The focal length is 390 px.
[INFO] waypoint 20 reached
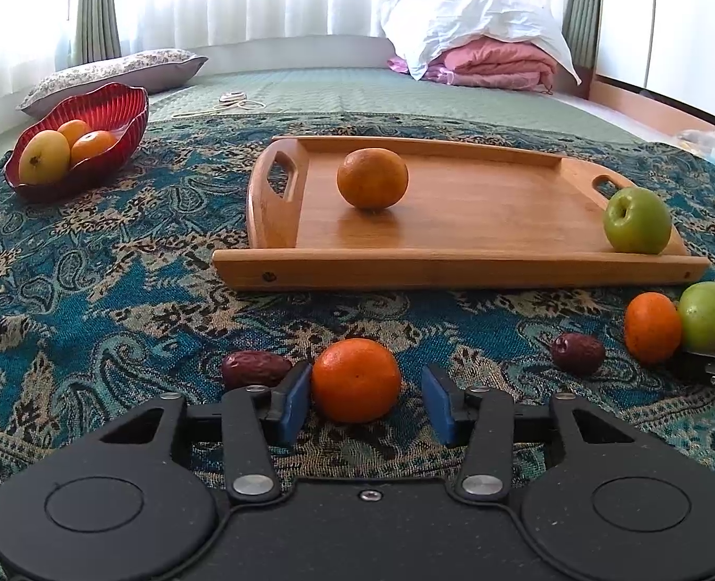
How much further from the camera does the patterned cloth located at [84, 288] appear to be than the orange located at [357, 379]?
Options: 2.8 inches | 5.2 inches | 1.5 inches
2.8 inches

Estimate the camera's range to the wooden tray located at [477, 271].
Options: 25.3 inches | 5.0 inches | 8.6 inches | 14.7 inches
8.6 inches

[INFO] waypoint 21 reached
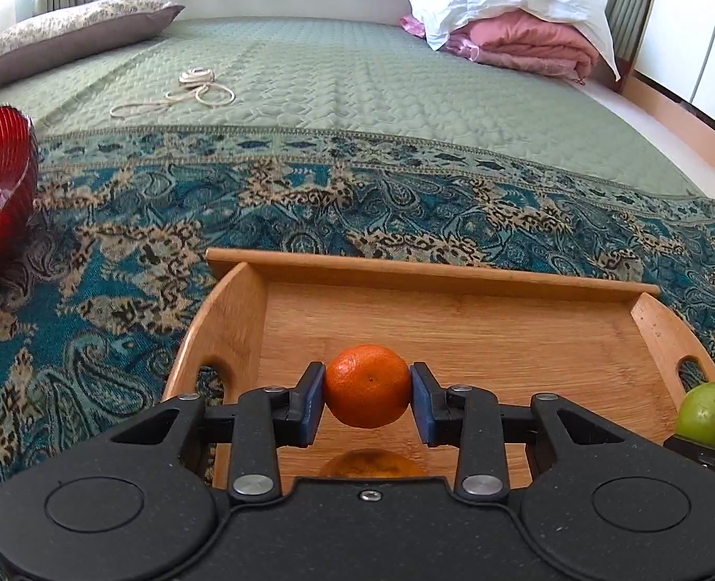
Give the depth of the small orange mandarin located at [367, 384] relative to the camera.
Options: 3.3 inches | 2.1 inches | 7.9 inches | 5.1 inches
5.1 inches

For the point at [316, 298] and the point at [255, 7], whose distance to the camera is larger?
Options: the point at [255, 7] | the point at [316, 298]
the point at [255, 7]

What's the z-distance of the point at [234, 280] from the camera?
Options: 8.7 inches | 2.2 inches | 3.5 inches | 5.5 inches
8.7 inches

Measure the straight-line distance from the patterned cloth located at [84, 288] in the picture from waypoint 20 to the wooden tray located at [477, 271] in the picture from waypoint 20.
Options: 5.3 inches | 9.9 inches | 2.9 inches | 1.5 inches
9.9 inches

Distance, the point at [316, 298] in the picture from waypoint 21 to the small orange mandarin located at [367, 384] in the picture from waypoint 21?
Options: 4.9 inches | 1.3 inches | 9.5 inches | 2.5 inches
4.9 inches

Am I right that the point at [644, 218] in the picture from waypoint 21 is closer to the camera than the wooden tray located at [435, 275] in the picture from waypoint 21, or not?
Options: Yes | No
No

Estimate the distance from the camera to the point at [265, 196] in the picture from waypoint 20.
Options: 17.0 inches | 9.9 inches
9.9 inches

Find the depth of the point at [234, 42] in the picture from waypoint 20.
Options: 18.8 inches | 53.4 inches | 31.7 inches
53.4 inches

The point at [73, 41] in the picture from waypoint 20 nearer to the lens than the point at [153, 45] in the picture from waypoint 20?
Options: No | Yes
Yes

